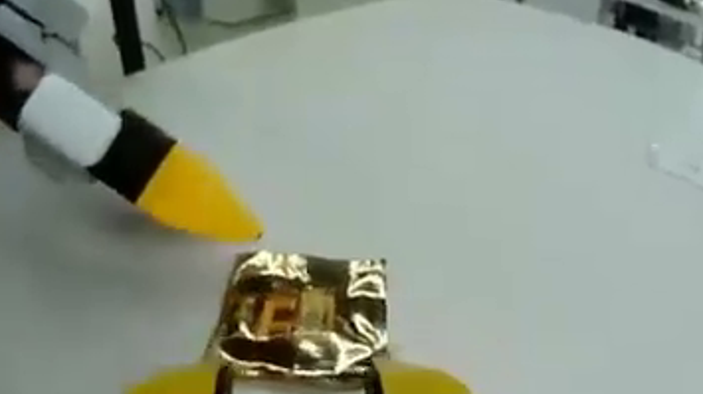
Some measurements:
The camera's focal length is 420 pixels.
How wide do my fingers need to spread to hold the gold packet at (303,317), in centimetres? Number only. 5.7
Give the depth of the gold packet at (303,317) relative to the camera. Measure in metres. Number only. 0.140
